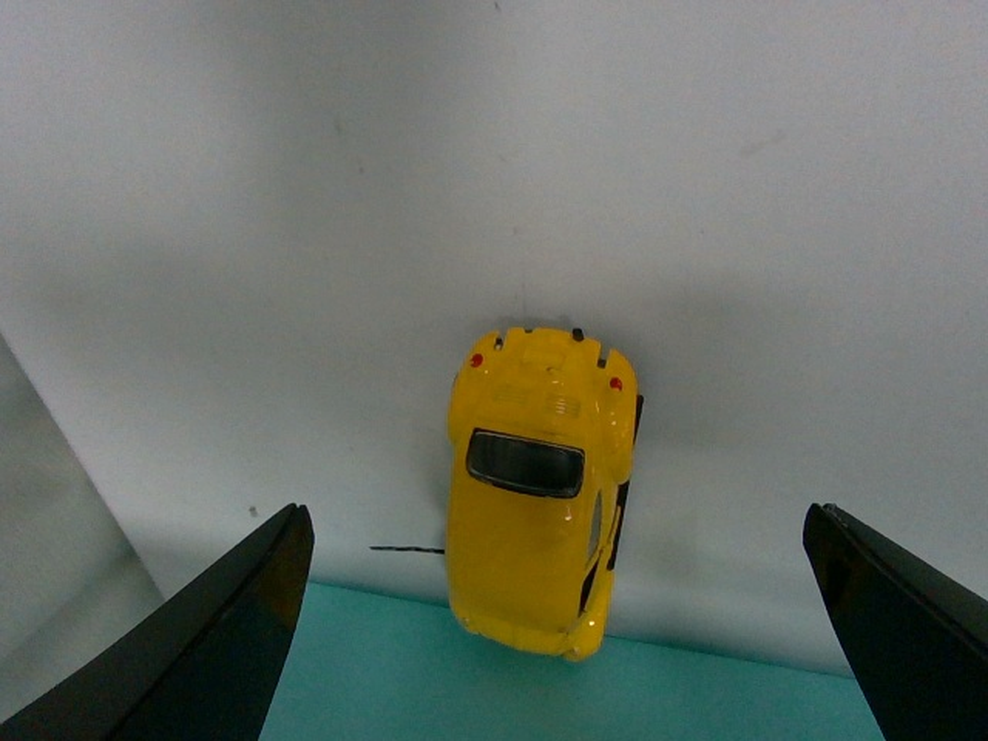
- How far ahead along the tool axis is the toy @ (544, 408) from the TCP? Tell me briefly.
- It's 36 millimeters.
